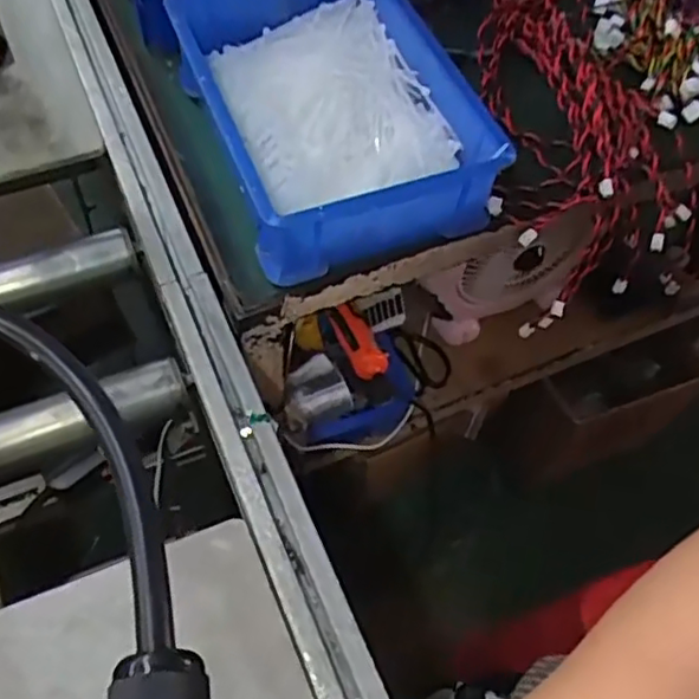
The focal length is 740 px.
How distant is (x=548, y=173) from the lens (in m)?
0.696

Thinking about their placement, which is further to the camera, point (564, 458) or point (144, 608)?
point (564, 458)

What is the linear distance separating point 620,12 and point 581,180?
269mm

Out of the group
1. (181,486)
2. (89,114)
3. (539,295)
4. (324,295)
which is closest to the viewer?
(324,295)

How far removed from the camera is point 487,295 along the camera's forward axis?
39.57 inches

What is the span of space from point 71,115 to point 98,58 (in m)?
0.092

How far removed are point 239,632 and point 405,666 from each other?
84.3cm

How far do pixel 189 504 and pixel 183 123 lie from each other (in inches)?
16.32

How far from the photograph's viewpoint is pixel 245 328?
0.598 meters

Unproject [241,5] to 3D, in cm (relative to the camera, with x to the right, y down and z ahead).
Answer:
(-10.2, -32.6, 70.4)

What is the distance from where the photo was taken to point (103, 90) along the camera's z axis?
29.62 inches

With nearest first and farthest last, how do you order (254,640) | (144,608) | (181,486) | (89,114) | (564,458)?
1. (144,608)
2. (254,640)
3. (89,114)
4. (181,486)
5. (564,458)

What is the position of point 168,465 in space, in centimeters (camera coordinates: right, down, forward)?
(-20.4, 13.0, 82.6)

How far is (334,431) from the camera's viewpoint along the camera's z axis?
2.886ft

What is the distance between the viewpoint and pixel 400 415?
92.4 centimetres

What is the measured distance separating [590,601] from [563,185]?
0.428m

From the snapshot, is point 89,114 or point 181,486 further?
point 181,486

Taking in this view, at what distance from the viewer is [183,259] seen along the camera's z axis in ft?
2.100

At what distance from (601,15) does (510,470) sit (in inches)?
29.08

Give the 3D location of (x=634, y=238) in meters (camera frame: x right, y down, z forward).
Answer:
(0.276, -0.108, 0.733)

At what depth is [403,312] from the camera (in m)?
0.930

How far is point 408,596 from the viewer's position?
1.281 metres

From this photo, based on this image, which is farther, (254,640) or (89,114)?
(89,114)
